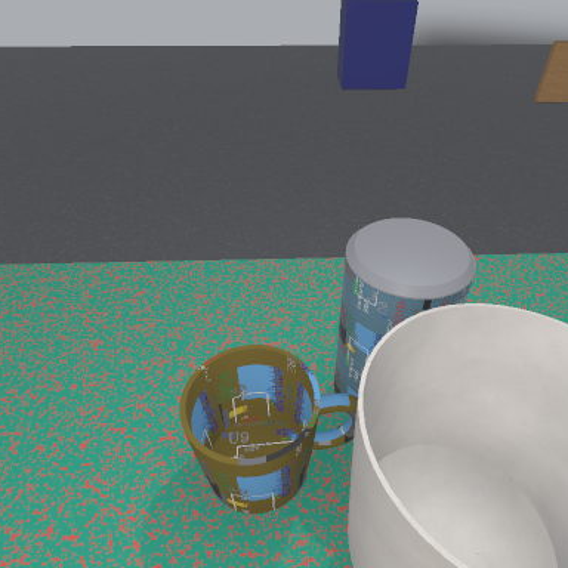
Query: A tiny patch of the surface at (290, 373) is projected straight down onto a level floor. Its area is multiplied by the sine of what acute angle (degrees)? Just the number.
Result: 3
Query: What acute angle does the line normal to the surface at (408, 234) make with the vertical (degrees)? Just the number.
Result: 0
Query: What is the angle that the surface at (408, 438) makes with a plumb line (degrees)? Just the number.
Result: 4
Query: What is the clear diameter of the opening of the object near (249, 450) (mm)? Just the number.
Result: 65
